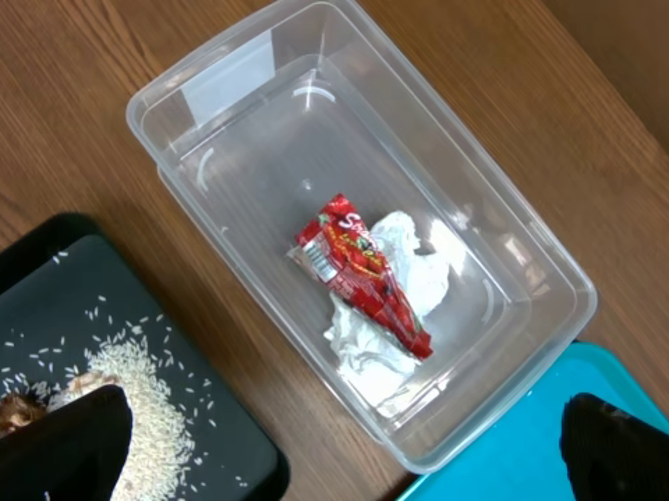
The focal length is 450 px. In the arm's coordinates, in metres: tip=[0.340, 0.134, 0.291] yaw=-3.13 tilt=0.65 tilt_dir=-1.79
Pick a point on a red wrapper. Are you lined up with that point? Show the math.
Red wrapper: at (339, 255)
Where the gripper would land if lowered vertically: (286, 351)
Error right in the picture ≈ 0.034 m
Error up in the picture ≈ 0.074 m
Picture right, in the arm's axes = (cos(yaw), sin(yaw)) = (cos(-3.13), sin(-3.13)) = (-1.000, -0.012)
Picture up, in the arm's axes = (-sin(yaw), cos(yaw)) = (0.012, -1.000)
Move = error right * picture right + error up * picture up = 0.034 * (-1.000, -0.012) + 0.074 * (0.012, -1.000) = (-0.033, -0.074) m
Target = tip + move = (0.340, 0.134) + (-0.033, -0.074) = (0.307, 0.060) m
Length of the move = sqrt((-0.033)^2 + (-0.074)^2) = 0.081 m
Lined up (within 0.02 m)? 0.081 >= 0.02, so no
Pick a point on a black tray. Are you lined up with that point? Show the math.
Black tray: at (20, 304)
Where the gripper would land if lowered vertically: (286, 351)
Error right in the picture ≈ -0.213 m
Error up in the picture ≈ 0.036 m
Picture right, in the arm's axes = (cos(yaw), sin(yaw)) = (cos(-3.13), sin(-3.13)) = (-1.000, -0.012)
Picture up, in the arm's axes = (-sin(yaw), cos(yaw)) = (0.012, -1.000)
Move = error right * picture right + error up * picture up = -0.213 * (-1.000, -0.012) + 0.036 * (0.012, -1.000) = (0.213, -0.033) m
Target = tip + move = (0.340, 0.134) + (0.213, -0.033) = (0.553, 0.101) m
Length of the move = sqrt(0.213^2 + (-0.033)^2) = 0.216 m
Lined up (within 0.02 m)? 0.216 >= 0.02, so no
